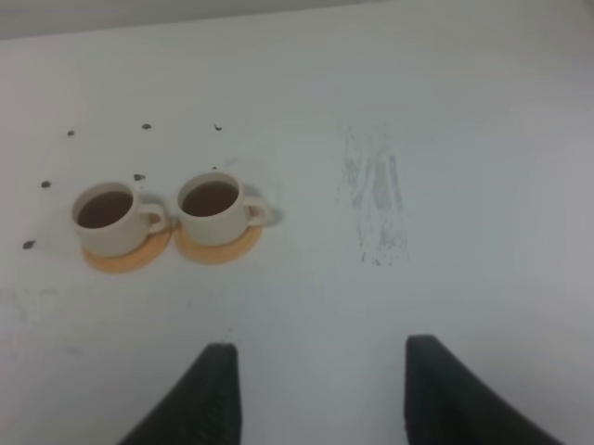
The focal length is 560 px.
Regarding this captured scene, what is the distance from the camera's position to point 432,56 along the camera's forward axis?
1.430 ft

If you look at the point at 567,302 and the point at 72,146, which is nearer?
the point at 567,302

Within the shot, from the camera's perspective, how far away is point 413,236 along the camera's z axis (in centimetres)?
31.2

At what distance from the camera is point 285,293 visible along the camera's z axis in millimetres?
294

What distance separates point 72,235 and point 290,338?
0.157 metres

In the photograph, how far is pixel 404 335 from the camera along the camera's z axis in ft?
0.885

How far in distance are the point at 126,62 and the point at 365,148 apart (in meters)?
0.234

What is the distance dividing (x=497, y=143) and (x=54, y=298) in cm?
28.1

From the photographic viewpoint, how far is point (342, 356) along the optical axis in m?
0.265

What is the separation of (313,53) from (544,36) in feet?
0.589

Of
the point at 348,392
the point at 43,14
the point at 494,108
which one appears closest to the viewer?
the point at 348,392

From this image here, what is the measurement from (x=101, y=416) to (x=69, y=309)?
7.0 cm

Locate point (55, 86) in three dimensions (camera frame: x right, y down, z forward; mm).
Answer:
(-196, -114, 461)

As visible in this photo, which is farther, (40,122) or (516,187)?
(40,122)

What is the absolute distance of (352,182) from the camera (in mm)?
347

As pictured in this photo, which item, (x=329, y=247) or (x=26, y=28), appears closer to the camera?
(x=329, y=247)

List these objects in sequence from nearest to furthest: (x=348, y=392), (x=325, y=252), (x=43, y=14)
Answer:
(x=348, y=392) → (x=325, y=252) → (x=43, y=14)

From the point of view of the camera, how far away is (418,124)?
1.244 ft

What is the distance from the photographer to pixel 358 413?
0.805 ft

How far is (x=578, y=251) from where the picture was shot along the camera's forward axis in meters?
0.294

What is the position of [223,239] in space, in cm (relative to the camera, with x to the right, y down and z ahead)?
(-4.0, 0.8, 31.1)

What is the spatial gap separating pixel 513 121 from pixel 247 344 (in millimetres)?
231

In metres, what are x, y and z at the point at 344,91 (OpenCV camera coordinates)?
(0.037, -0.100, 0.415)
